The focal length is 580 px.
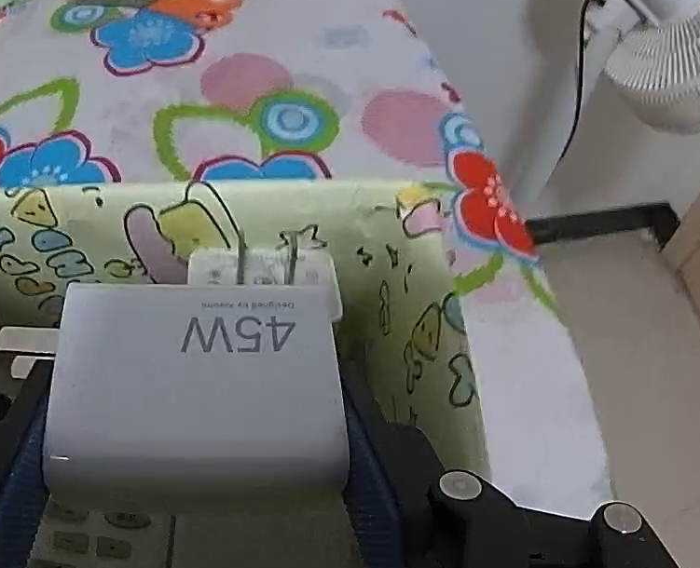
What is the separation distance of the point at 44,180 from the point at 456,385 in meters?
0.234

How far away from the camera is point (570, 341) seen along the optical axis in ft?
0.798

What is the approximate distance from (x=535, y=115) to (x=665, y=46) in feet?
1.138

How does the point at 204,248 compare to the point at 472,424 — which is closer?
the point at 472,424

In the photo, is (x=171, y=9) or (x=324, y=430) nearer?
(x=324, y=430)

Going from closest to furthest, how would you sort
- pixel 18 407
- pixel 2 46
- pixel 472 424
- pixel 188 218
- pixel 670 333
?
pixel 18 407
pixel 472 424
pixel 188 218
pixel 2 46
pixel 670 333

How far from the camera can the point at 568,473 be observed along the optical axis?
209mm

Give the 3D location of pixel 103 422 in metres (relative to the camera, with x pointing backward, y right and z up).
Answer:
(-0.093, -0.042, -0.025)

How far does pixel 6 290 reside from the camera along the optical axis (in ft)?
0.494

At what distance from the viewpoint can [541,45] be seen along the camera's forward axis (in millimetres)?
727

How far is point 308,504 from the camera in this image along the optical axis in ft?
0.333

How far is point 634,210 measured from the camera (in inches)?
48.00

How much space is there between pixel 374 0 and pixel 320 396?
35.3 centimetres

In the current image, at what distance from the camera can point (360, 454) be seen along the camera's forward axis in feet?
0.313

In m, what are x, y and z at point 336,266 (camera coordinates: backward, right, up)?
(-0.162, -0.004, 0.005)

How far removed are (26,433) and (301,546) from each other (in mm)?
91

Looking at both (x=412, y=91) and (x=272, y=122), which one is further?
(x=412, y=91)

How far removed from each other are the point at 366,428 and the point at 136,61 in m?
0.298

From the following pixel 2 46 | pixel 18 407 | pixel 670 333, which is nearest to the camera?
pixel 18 407

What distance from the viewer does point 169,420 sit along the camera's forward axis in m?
0.096

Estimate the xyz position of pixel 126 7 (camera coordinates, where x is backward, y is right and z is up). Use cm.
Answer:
(-35.1, -15.1, 19.7)

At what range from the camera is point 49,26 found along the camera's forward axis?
1.089 feet
